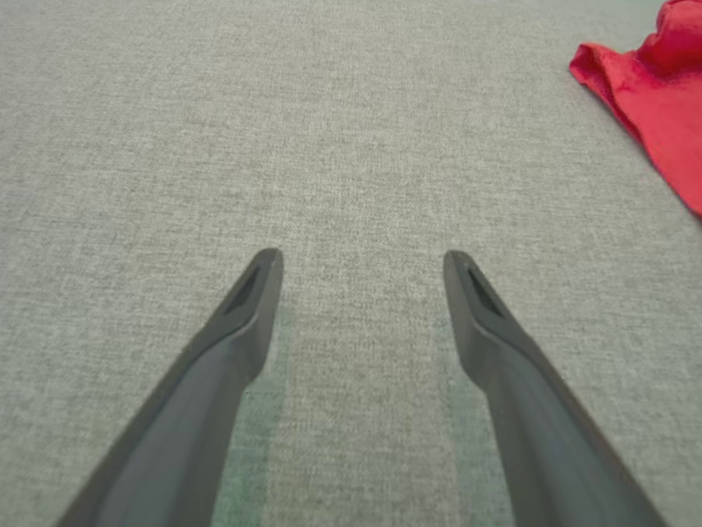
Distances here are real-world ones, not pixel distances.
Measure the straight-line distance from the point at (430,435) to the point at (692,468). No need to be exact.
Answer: 70 mm
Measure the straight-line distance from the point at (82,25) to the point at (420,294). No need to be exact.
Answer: 229 mm
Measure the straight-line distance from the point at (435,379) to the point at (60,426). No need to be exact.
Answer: 98 mm
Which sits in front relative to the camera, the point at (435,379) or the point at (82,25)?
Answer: the point at (435,379)
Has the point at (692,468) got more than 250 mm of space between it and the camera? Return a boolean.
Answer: false
